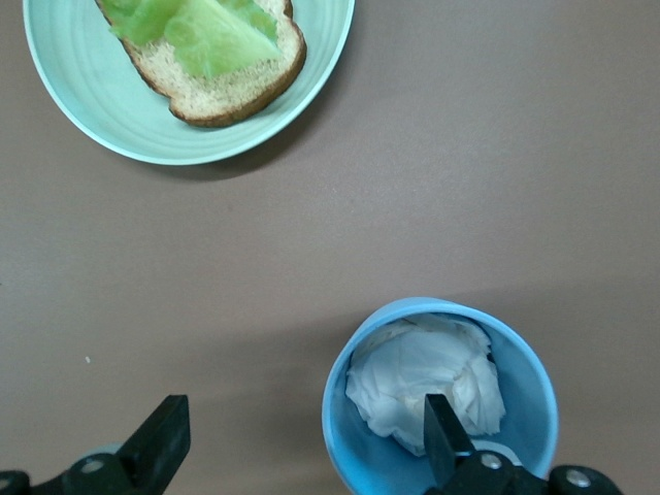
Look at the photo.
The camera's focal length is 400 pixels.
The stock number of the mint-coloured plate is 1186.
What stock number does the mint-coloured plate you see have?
Stock number 1186
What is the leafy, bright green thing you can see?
It looks like a piece of lettuce.
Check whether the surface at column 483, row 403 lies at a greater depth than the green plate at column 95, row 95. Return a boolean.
false
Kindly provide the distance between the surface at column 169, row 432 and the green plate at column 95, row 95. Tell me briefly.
Estimated: 219 mm.
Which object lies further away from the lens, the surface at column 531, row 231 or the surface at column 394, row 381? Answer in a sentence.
The surface at column 531, row 231 is more distant.
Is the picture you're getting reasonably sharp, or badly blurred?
It is reasonably sharp, with the edges of objects clearly visible.
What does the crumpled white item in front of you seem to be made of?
It seems to be made of thin paper, like tissue or a napkin.
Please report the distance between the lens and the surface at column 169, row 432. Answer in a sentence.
It's roughly 133 mm from the lens.
